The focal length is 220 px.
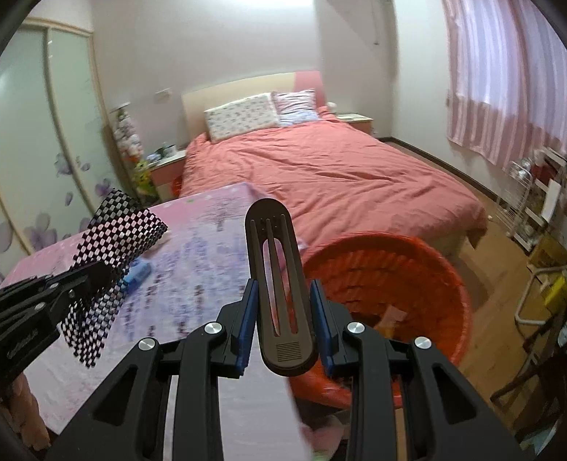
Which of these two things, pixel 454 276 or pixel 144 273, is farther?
pixel 144 273

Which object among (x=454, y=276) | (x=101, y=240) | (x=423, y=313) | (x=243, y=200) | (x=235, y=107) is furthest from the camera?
(x=235, y=107)

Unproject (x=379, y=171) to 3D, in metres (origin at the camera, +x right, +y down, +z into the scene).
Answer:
(0.502, -0.310, 1.070)

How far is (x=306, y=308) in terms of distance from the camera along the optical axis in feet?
0.328

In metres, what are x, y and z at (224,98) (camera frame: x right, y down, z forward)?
(-0.579, -1.295, 1.888)

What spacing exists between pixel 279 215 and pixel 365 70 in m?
2.974

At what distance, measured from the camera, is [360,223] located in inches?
29.75

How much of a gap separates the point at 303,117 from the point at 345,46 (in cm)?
117.6

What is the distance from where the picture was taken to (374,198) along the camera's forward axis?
2.841ft

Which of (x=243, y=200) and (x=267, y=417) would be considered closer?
(x=267, y=417)

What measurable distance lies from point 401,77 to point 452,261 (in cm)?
246.0

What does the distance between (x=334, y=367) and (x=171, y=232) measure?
1.431 feet

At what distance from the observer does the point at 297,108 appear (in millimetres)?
2022

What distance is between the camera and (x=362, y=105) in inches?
94.70

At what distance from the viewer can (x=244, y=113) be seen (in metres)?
1.899

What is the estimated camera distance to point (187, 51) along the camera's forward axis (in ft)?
5.058

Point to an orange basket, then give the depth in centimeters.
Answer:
[395, 270], 36.7 centimeters

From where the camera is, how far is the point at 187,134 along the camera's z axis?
6.747ft
